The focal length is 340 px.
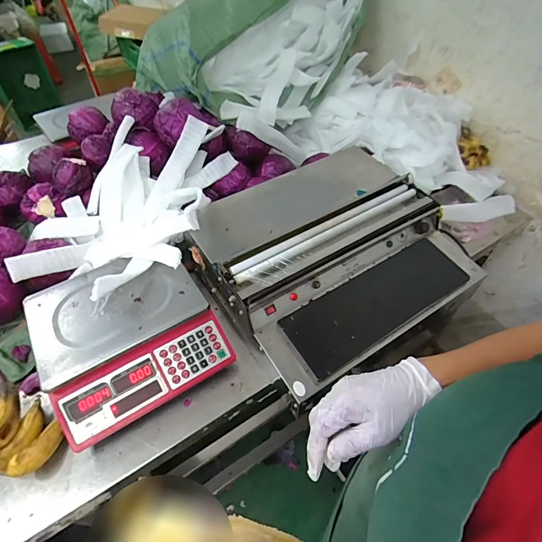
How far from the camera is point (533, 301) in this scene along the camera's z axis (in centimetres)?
99.1

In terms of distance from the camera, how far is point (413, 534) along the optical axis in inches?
9.21

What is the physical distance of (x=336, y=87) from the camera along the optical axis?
33.87 inches

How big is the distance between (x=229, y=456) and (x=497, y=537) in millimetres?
1219

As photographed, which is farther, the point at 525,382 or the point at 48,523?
the point at 48,523

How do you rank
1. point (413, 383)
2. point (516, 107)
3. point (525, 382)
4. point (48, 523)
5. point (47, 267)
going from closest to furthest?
1. point (525, 382)
2. point (413, 383)
3. point (48, 523)
4. point (47, 267)
5. point (516, 107)

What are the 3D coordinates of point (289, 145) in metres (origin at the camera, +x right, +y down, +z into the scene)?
(0.046, -0.323, 0.882)

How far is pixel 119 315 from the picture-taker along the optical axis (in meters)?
0.618

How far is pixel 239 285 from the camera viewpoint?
2.019 feet

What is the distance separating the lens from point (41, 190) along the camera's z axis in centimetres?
83.6

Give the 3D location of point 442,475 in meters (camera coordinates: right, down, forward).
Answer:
(0.124, 0.148, 0.248)

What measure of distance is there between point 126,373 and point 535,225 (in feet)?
3.363

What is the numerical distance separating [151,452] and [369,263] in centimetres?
51.8

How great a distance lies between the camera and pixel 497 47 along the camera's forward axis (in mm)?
723

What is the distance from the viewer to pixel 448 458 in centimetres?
25.4

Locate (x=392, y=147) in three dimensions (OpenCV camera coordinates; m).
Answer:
(0.283, -0.290, 0.800)

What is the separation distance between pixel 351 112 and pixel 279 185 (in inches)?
12.89

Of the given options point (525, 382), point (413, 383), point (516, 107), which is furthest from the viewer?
point (516, 107)

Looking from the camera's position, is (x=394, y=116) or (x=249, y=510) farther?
(x=249, y=510)

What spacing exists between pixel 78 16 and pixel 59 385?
8.444 ft

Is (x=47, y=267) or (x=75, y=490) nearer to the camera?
(x=75, y=490)

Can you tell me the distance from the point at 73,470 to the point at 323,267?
1.779ft

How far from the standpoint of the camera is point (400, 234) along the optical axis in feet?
2.302
